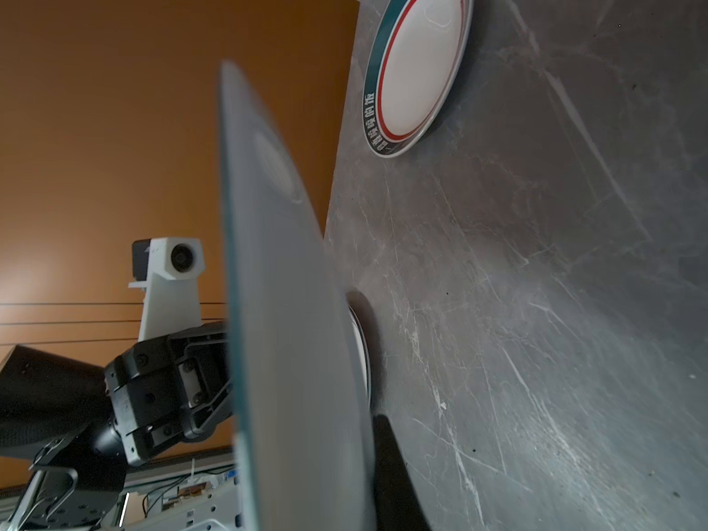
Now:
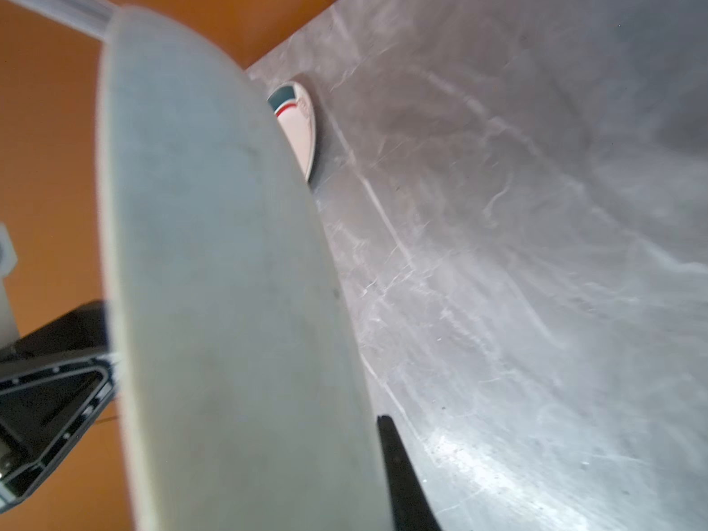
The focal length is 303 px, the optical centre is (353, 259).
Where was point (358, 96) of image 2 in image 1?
out of view
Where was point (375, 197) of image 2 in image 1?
[572, 107]
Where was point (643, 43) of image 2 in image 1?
out of view
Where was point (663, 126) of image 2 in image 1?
out of view
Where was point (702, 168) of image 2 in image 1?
out of view
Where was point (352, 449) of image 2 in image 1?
moved
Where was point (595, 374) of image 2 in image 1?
out of view
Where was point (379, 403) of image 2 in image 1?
[527, 427]
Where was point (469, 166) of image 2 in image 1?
out of view
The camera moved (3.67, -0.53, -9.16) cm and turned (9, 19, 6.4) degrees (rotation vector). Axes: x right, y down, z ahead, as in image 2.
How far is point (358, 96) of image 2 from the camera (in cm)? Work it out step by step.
Match in image 1: out of view, so can't triangulate
Depth by eye ≈ 37.0 cm
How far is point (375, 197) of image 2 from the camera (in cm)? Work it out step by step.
Match in image 1: (572, 107)
Lens distortion: small, but non-square pixels can throw off triangulation
Depth by eye ≈ 34.0 cm
